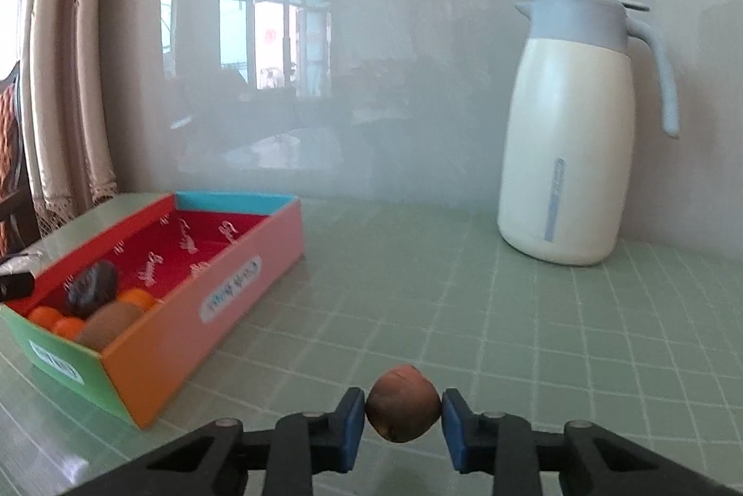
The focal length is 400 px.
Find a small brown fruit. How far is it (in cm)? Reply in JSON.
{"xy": [402, 404], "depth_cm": 12.1}
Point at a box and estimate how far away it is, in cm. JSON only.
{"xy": [189, 262], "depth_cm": 35.9}
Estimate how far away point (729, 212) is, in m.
0.38
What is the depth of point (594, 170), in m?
0.31
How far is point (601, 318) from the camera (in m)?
0.29
